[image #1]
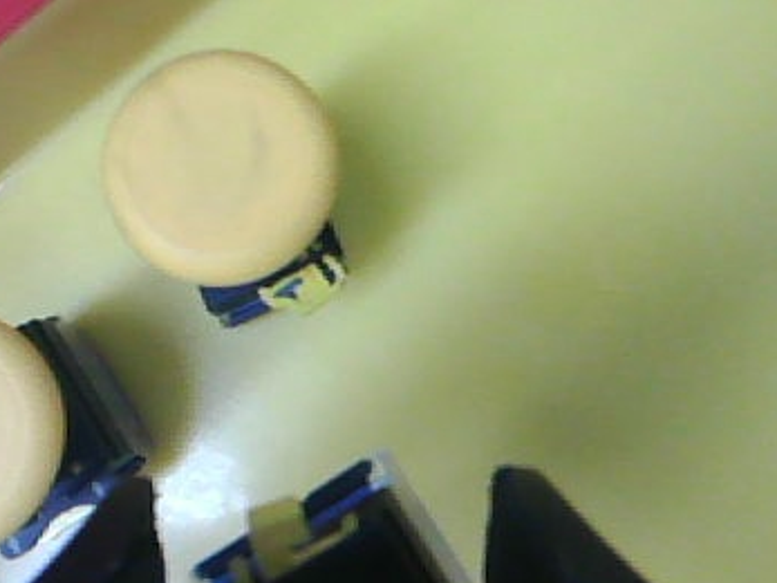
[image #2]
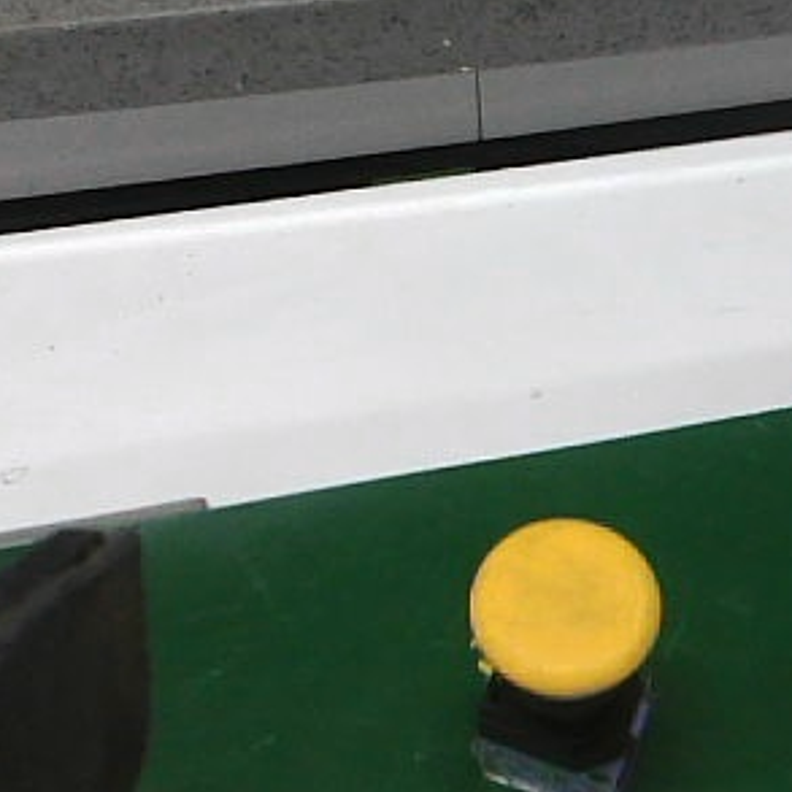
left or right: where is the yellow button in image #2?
right

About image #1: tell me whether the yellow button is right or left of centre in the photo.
left

